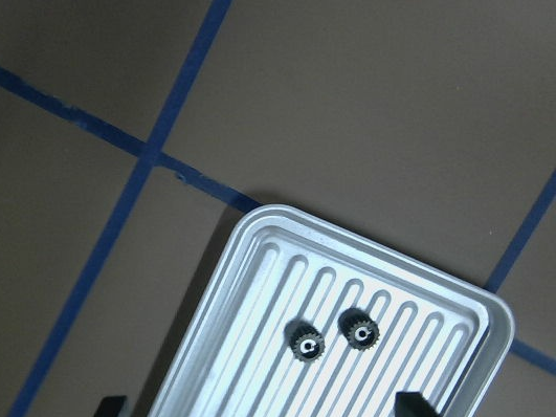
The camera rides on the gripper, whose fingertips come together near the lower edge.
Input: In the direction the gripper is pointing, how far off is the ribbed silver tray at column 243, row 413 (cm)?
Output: 15.3
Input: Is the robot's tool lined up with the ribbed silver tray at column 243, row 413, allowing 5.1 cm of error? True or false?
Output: false
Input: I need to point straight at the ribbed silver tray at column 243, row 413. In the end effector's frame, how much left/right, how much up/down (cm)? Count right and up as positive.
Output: 0.1, -7.7
